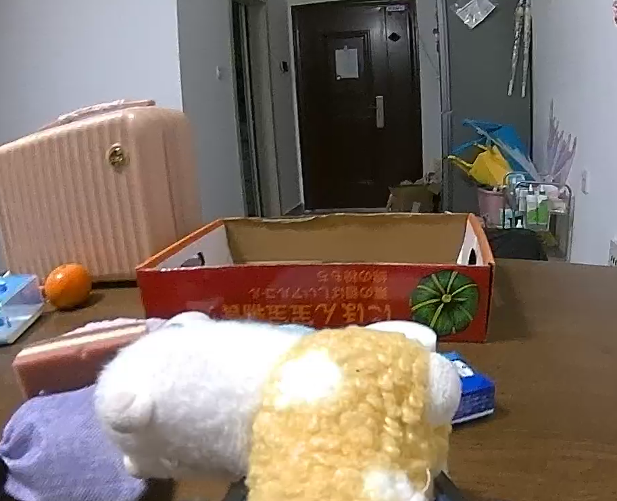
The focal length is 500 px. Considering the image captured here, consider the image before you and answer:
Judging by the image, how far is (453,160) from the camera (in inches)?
111.90

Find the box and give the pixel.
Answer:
(317,298)

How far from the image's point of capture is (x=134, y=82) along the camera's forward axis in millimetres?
2868

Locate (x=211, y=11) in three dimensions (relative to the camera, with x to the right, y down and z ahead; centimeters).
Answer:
(-67.2, -166.8, 313.8)

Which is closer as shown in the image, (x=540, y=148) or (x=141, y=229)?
(x=141, y=229)

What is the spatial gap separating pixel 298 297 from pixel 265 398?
1.042 feet

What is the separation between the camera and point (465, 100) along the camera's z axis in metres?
2.907

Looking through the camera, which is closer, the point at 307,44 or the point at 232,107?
the point at 232,107

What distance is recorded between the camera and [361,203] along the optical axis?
508.5 centimetres

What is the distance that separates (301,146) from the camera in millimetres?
5066

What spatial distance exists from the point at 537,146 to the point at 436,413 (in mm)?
2942

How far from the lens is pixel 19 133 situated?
3.130 m

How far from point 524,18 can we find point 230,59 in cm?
202.4

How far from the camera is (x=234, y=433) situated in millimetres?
124

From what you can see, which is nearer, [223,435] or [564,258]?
[223,435]

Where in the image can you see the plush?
(338, 457)

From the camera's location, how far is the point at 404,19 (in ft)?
14.714

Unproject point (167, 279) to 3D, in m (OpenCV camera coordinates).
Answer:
(-0.134, 0.024, 0.465)

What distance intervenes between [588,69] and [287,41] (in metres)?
3.603

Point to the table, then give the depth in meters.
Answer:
[615, 450], 0.256 meters
